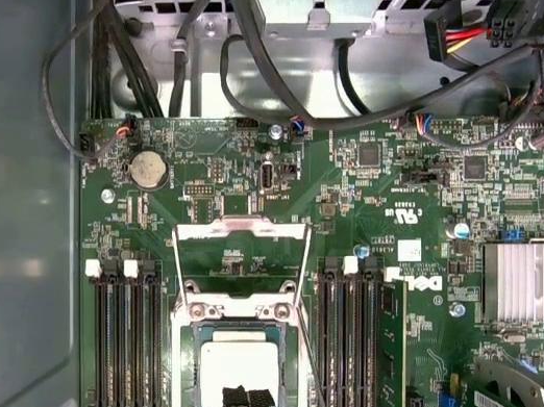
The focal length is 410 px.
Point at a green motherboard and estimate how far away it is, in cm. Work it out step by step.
Pixel: (398, 213)
Endpoints: (81, 295), (486, 300)
Size in the image = √((486 − 81)² + (300 − 295)²) = 405 px
Real size ≈ 22.7 cm
Depth = focal length × real size ÷ size in the image = 410 × 22.7 ÷ 405 = 23.0 cm
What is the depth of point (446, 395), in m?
0.223
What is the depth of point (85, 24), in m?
0.213
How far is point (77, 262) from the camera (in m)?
0.231
